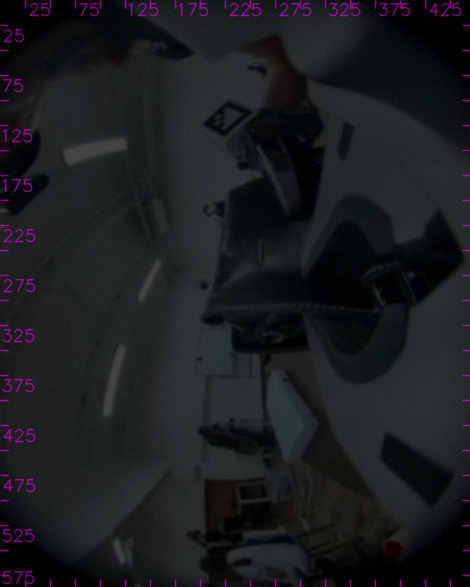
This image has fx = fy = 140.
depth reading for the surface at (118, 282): 2.4 m
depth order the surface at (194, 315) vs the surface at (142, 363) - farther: The surface at (194, 315)
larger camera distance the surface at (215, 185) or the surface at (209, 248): The surface at (209, 248)
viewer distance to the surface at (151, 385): 2.7 m
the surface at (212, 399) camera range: 2.7 m
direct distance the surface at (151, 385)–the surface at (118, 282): 2.5 m
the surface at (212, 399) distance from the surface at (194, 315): 2.3 m
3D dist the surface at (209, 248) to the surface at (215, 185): 1.9 m
